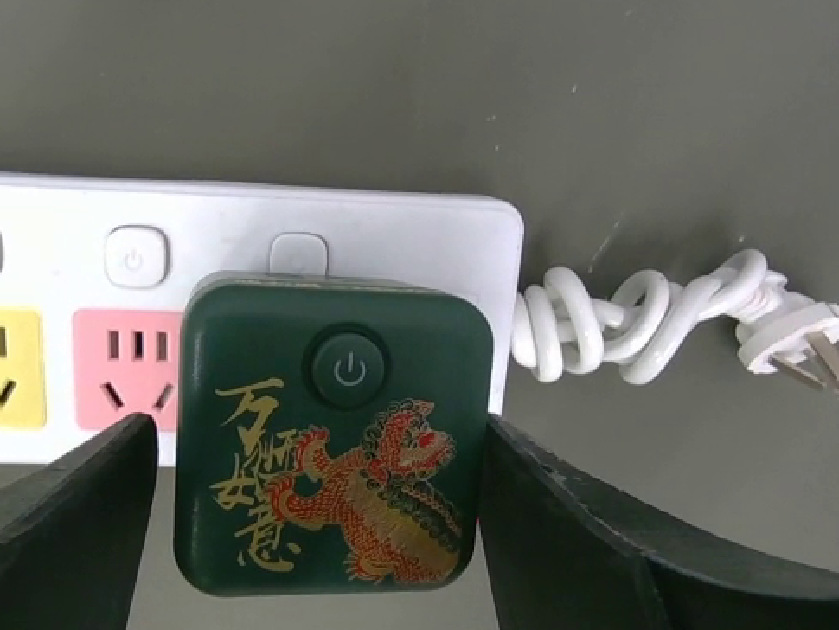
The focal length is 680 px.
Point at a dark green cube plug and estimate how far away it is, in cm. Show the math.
Location: (333, 424)
Endpoints: (327, 590), (339, 279)
Span in pixels = sqrt((339 - 327)^2 + (590 - 279)^2) = 311 px
True span ≈ 5.9 cm
Distance = focal length * true span / span in pixels = 680 * 5.9 / 311 = 12.9 cm
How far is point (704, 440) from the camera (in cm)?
23.3
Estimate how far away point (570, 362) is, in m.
0.205
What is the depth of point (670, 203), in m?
0.209
